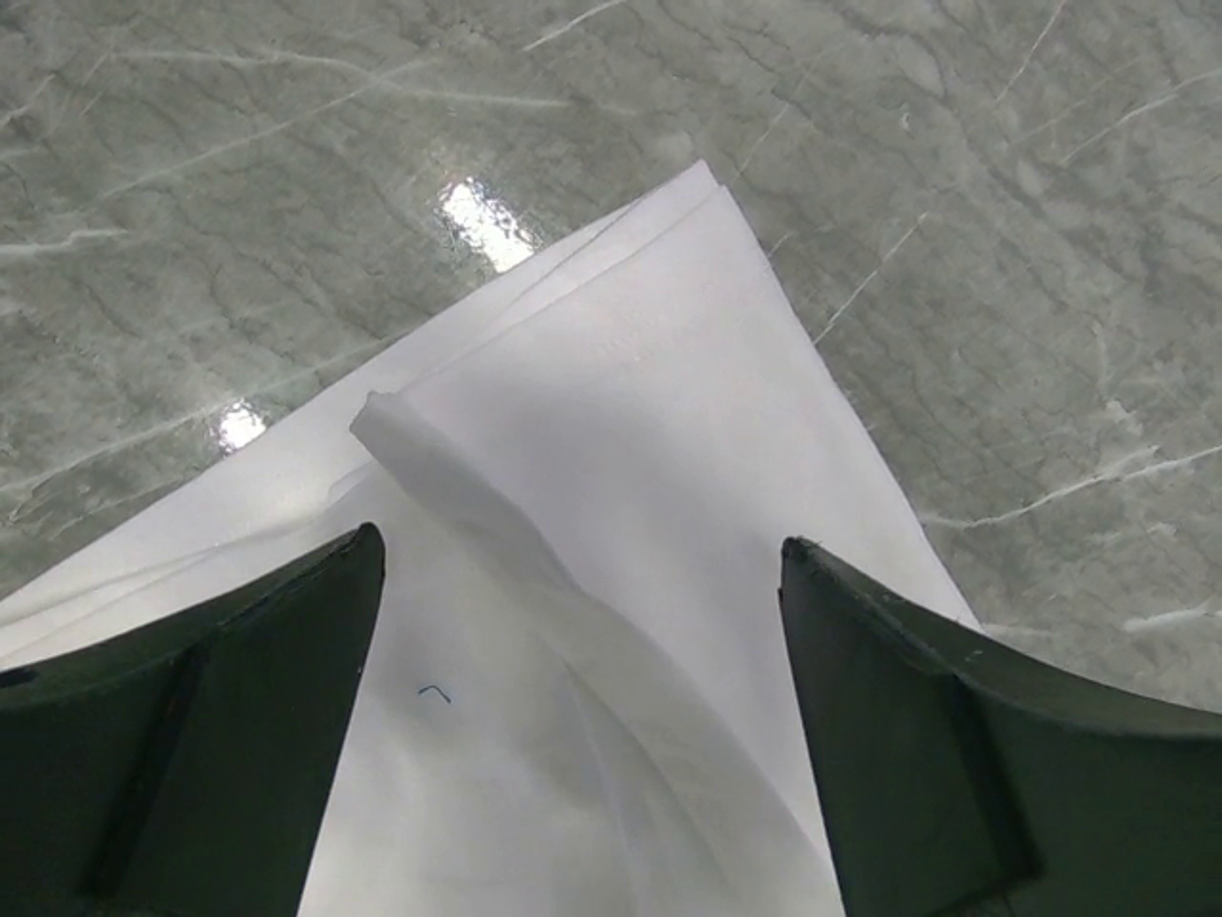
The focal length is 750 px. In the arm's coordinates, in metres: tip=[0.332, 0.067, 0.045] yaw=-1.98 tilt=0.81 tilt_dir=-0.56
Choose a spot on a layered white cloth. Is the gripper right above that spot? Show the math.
Layered white cloth: at (583, 459)
Going straight down, the gripper lands at: (567, 531)
Gap right in the image ≈ 0.004 m
Gap up in the image ≈ 0.017 m
Image right, in the arm's axes = (cos(yaw), sin(yaw)) = (cos(-1.98), sin(-1.98)) = (-0.398, -0.917)
Image up, in the arm's axes = (-sin(yaw), cos(yaw)) = (0.917, -0.398)
Move = gap right × image right + gap up × image up = 0.004 × (-0.398, -0.917) + 0.017 × (0.917, -0.398) = (0.014, -0.010) m
Target = tip + move = (0.332, 0.067) + (0.014, -0.010) = (0.346, 0.057) m
Distance to move = √(0.014² + (-0.010)²) = 0.017 m
Lined up (within 0.02 m)? 0.017 < 0.02, so yes
